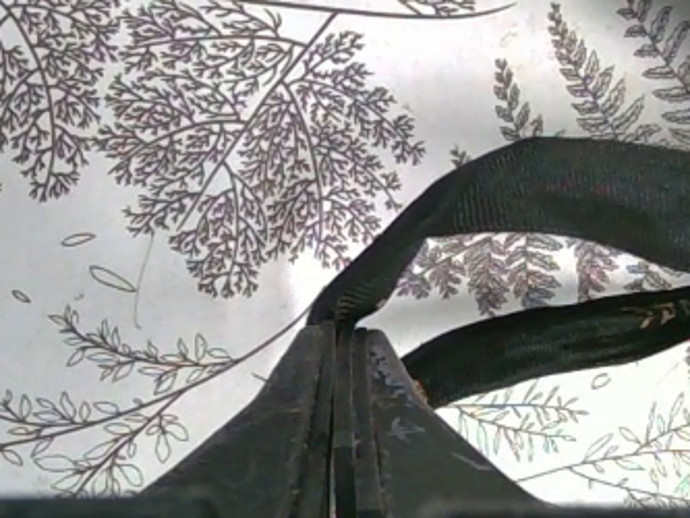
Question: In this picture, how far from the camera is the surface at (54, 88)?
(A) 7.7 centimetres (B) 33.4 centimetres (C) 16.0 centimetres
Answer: C

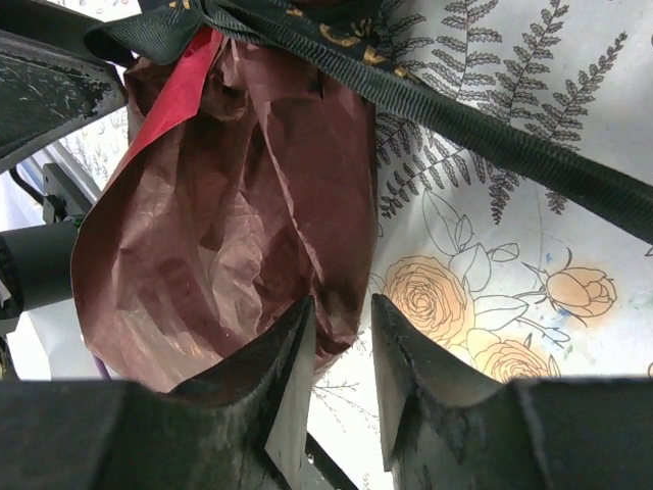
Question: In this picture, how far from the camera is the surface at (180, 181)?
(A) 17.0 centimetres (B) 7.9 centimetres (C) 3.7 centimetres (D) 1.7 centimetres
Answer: A

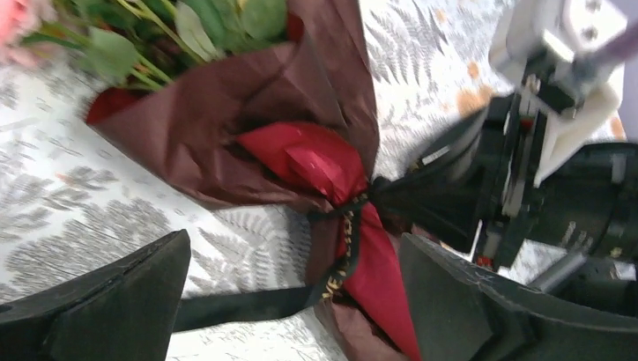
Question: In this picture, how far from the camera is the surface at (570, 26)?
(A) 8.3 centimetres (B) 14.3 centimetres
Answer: B

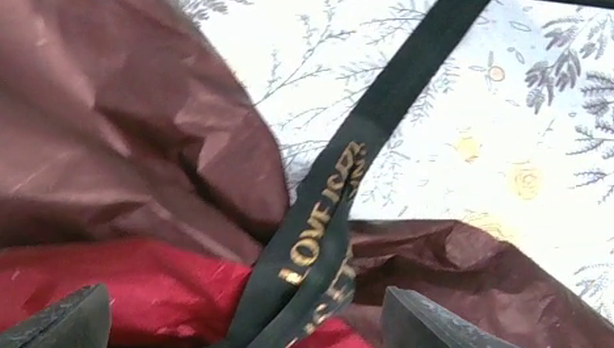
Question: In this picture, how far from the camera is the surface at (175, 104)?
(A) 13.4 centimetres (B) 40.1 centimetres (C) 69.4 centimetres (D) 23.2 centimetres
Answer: D

